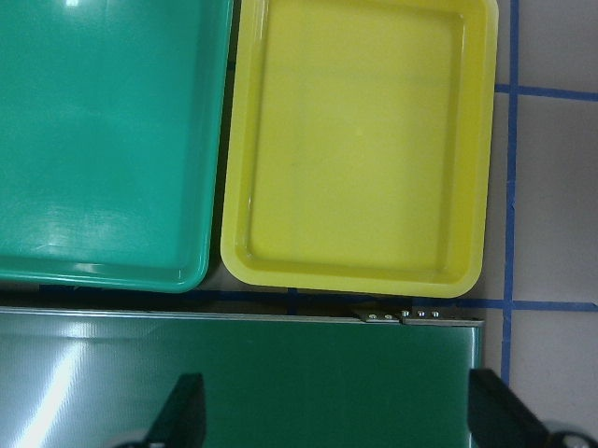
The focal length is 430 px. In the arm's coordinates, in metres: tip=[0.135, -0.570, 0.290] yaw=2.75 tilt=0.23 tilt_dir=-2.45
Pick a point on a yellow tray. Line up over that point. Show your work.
Yellow tray: pixel (360, 149)
Spot straight below the gripper: (284, 305)
Offset right in the picture: about 0.082 m
Offset up in the picture: about 0.161 m
Picture right, in the arm's axes = (cos(yaw), sin(yaw)) = (cos(2.75), sin(2.75)) = (-0.924, 0.382)
Picture up, in the arm's axes = (-sin(yaw), cos(yaw)) = (-0.382, -0.924)
Move = offset right * picture right + offset up * picture up = 0.082 * (-0.924, 0.382) + 0.161 * (-0.382, -0.924) = (-0.137, -0.117) m
Goal = tip + move = (0.135, -0.570) + (-0.137, -0.117) = (-0.002, -0.687) m
Length of the move = sqrt((-0.137)^2 + (-0.117)^2) = 0.180 m
Already lined up (within 0.02 m)? 0.180 >= 0.02, so no
